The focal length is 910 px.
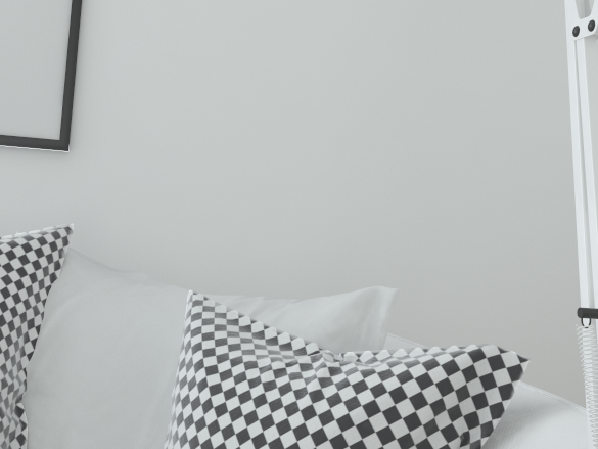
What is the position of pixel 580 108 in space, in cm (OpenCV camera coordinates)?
(17, -7, 57)

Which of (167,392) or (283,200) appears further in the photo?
(283,200)

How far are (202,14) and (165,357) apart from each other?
79 centimetres

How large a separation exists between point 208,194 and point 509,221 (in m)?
0.64

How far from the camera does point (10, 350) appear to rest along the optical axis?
1.23m

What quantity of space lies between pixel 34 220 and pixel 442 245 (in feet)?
2.71

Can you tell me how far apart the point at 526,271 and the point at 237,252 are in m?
0.62

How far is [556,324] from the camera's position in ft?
6.46

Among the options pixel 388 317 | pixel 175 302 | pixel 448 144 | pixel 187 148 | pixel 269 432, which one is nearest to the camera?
pixel 269 432

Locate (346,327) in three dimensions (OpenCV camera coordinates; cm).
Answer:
(6, 13, 121)

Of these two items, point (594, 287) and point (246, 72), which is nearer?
point (594, 287)

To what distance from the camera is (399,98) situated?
188cm

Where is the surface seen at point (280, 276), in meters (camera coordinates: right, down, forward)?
(-0.04, 0.10, 1.82)

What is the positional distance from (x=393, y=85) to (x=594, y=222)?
1357 mm

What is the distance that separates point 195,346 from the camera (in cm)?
109

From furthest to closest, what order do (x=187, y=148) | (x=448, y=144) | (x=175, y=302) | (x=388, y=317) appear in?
(x=448, y=144) > (x=187, y=148) > (x=175, y=302) > (x=388, y=317)

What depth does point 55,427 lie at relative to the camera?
4.03 feet

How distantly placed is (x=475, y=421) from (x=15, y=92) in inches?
43.9

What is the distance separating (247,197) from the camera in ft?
5.92

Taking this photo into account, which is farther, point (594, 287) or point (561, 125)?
point (561, 125)

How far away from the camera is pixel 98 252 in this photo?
173 centimetres

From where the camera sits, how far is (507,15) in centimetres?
194

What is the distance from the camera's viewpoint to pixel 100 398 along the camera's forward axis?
123cm
